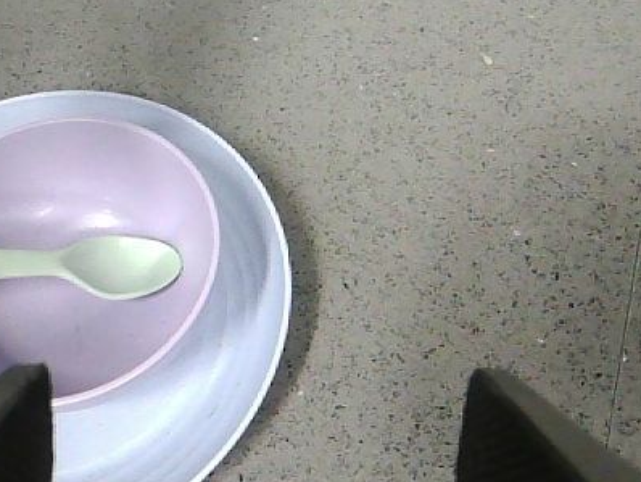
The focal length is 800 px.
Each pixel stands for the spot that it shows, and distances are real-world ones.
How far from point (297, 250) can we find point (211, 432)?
4.02 inches

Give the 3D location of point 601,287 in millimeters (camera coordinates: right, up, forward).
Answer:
(128, -21, 378)

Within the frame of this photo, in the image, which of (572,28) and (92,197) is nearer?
(92,197)

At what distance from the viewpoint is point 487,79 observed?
0.441m

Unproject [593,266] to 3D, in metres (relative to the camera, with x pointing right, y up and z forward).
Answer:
(0.126, -0.012, 0.383)

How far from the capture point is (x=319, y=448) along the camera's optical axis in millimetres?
338

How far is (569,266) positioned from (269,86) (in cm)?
18.2

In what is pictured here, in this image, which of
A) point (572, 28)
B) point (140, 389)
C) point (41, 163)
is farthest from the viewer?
point (572, 28)

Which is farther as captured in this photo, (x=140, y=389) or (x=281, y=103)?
(x=281, y=103)

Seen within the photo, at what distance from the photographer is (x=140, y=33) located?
1.504 ft

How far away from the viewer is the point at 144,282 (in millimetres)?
357

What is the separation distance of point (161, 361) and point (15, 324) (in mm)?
96

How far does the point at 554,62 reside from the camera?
447 millimetres

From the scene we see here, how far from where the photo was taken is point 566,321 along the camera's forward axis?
0.369m

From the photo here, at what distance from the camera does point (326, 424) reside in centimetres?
34.3

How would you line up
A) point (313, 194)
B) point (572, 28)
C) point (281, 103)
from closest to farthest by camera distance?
1. point (313, 194)
2. point (281, 103)
3. point (572, 28)

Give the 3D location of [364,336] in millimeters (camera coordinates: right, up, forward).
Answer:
(20, -43, 364)

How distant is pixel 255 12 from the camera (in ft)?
1.533

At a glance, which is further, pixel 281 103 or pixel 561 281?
pixel 281 103

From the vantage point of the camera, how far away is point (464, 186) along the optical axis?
0.405 meters

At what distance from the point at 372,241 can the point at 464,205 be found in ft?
0.164

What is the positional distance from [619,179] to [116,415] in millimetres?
267
